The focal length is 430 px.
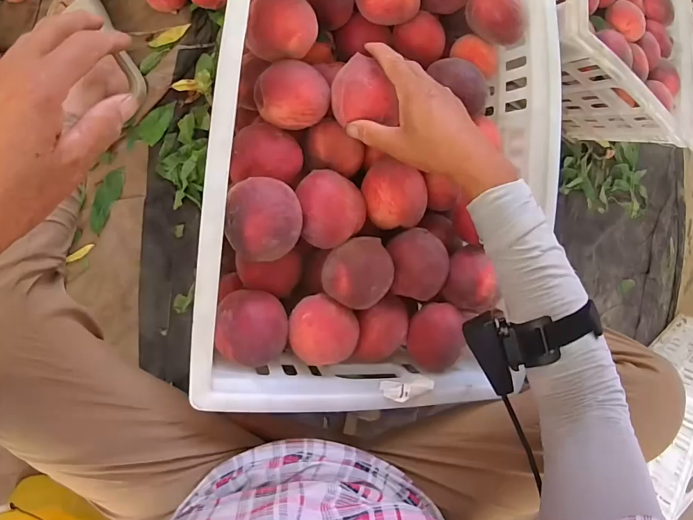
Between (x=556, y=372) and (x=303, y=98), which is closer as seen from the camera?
(x=556, y=372)

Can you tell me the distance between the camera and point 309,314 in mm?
389

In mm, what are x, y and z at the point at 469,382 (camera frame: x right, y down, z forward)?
(132, 125, 421)

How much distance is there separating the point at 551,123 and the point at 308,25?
0.267m

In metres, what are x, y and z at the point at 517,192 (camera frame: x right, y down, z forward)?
(0.131, -0.049, 0.302)

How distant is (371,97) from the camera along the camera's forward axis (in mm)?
365

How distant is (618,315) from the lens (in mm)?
908

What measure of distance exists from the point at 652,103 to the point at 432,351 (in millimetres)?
488

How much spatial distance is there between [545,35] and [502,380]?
0.362m

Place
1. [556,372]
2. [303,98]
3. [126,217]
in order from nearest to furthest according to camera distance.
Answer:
1. [556,372]
2. [303,98]
3. [126,217]

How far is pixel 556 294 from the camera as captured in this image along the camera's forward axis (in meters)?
0.291

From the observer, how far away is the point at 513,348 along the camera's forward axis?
330 millimetres

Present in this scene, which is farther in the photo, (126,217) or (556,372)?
(126,217)

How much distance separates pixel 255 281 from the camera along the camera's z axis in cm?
41.4

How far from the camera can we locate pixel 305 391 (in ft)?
1.188

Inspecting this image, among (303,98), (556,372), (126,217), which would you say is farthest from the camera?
(126,217)

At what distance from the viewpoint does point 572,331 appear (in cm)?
28.7

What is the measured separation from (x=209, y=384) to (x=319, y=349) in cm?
10.5

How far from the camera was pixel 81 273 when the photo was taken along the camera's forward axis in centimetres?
54.3

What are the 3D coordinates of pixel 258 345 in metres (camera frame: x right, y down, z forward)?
(-0.079, 0.078, 0.378)

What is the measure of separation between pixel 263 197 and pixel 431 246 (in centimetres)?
17.7

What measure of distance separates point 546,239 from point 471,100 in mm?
180
